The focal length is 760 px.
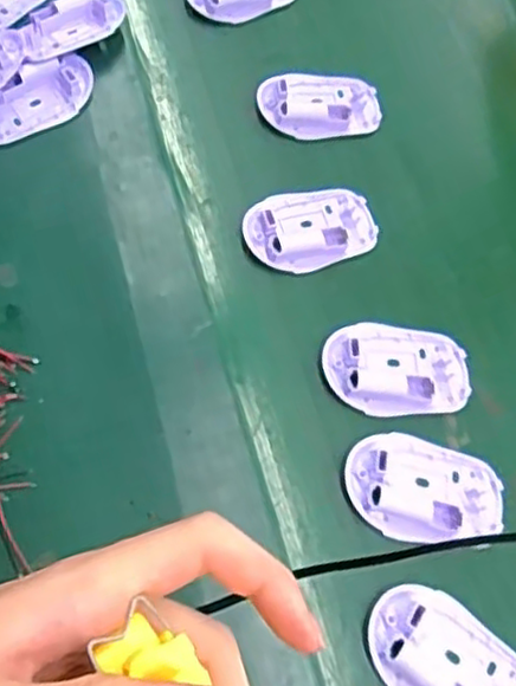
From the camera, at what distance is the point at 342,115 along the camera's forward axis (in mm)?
581

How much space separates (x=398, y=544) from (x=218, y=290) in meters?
0.194

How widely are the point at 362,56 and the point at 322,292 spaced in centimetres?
22.9

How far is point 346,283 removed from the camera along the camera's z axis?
1.767 feet

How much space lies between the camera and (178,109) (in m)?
0.574

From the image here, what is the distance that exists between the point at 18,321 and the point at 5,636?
30.8 centimetres

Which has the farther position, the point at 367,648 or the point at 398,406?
the point at 398,406

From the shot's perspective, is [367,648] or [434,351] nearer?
[367,648]

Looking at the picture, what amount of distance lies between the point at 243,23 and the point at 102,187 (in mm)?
199

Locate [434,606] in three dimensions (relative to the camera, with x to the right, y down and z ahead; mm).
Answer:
(98, 148, 473)

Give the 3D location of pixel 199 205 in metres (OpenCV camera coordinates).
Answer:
(-0.043, -0.101, 0.546)

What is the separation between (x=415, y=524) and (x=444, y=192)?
253 millimetres

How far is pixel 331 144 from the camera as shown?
0.577 m

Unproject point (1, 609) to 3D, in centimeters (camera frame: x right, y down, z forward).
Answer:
(-7.2, 7.4, 21.6)

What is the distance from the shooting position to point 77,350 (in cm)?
48.5

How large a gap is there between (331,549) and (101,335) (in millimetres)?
191

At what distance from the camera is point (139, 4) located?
23.59 inches

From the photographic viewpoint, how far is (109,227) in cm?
52.0

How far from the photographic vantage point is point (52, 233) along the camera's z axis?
0.511 metres

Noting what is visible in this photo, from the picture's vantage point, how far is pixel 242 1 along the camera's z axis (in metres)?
0.607
